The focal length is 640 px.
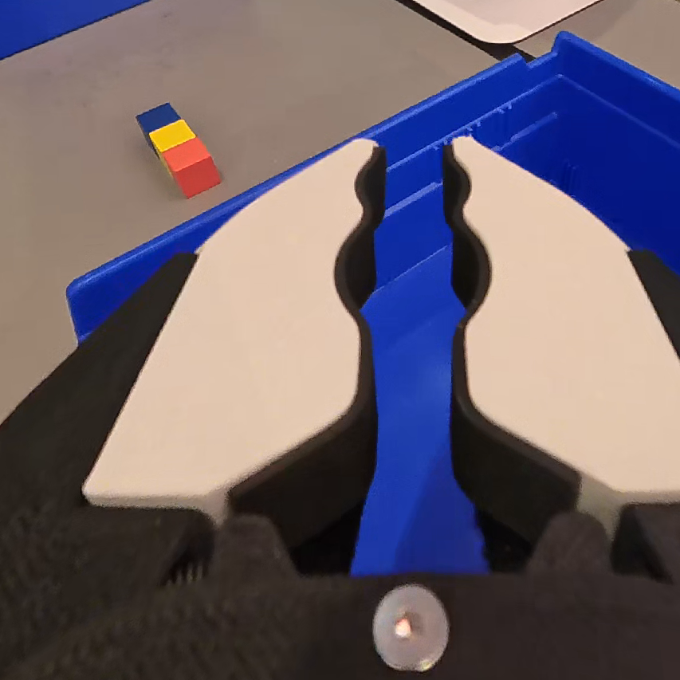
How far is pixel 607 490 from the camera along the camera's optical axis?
67 mm

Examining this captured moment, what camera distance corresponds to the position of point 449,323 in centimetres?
35.1

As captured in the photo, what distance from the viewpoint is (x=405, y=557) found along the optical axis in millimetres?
296

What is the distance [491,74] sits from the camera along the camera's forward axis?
0.31m

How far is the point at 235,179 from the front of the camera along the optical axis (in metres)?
0.44

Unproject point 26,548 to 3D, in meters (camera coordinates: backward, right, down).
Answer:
(-0.070, -0.028, 0.018)

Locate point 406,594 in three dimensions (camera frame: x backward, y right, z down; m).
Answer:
(-0.059, 0.006, 0.020)

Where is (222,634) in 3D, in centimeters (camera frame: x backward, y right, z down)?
(-5.9, -0.8, 2.1)

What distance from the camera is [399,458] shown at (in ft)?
1.04

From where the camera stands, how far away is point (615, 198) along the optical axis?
1.145 ft

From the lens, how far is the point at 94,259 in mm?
418

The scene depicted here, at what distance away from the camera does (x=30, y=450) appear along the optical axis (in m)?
0.08
